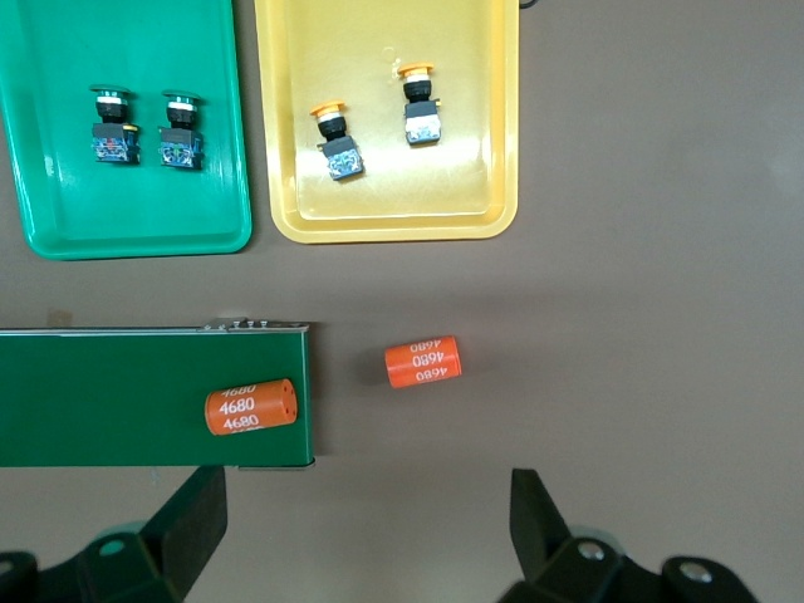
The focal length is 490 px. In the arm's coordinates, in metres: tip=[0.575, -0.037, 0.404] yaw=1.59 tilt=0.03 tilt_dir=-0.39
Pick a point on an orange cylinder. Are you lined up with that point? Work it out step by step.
Orange cylinder: pixel (253, 407)
Where the gripper would land: (397, 303)
Error right in the image ≈ -0.147 m
Error up in the image ≈ -0.093 m
Image right, in the arm's axes = (cos(yaw), sin(yaw)) = (cos(1.59), sin(1.59)) = (-0.019, 1.000)
Image up, in the arm's axes = (-sin(yaw), cos(yaw)) = (-1.000, -0.019)
Move = error right × image right + error up × image up = -0.147 × (-0.019, 1.000) + (-0.093) × (-1.000, -0.019) = (0.096, -0.145) m
Target = tip + move = (0.575, -0.037) + (0.096, -0.145) = (0.671, -0.182) m
Distance to move = √(0.096² + (-0.145)²) = 0.174 m
Lined up (within 0.02 m)? 0.174 ≥ 0.02, so no
